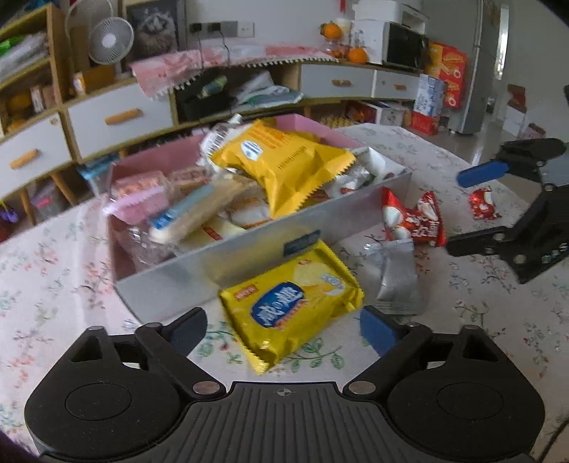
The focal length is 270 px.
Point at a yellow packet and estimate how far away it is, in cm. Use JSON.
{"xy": [279, 309], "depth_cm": 14.6}
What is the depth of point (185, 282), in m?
0.151
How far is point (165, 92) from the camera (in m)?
0.716
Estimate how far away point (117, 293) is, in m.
0.128
